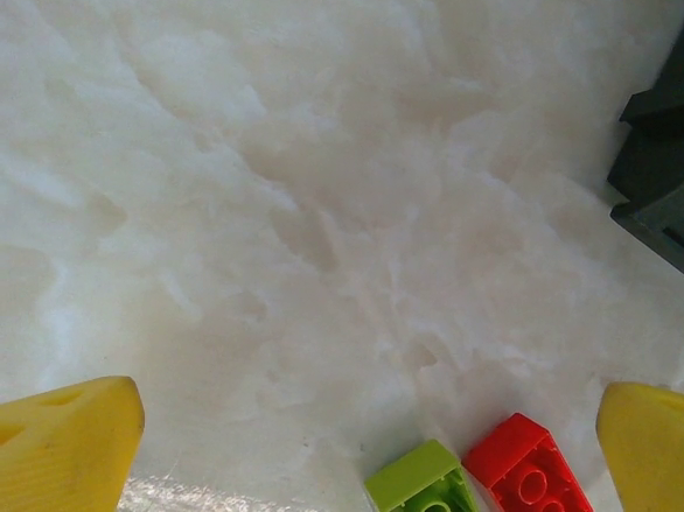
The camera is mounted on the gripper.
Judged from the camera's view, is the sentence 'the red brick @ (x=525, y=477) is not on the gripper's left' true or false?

true

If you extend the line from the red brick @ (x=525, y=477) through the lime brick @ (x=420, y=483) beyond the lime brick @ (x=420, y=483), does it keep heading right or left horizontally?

left

